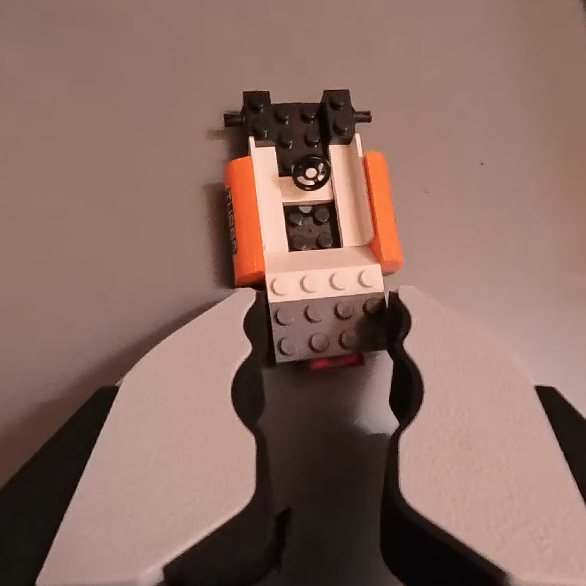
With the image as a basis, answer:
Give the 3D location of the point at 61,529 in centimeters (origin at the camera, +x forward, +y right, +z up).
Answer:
(6.8, -3.1, -3.2)

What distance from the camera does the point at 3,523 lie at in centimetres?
7.0

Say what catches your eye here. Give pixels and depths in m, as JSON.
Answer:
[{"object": "smooth matt table", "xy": [47, 147], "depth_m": 0.156}]

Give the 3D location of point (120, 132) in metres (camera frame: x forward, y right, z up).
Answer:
(0.160, -0.050, 0.046)

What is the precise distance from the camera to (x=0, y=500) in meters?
0.073

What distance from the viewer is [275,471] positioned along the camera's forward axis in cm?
13.9

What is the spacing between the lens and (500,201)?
169 mm

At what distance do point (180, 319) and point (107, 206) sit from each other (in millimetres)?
39

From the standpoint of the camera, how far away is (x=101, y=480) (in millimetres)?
76

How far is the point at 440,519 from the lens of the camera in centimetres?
6.6

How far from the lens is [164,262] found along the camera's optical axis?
15.1 centimetres

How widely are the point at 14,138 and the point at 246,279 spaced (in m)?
0.079

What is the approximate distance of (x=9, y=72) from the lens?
6.31 inches
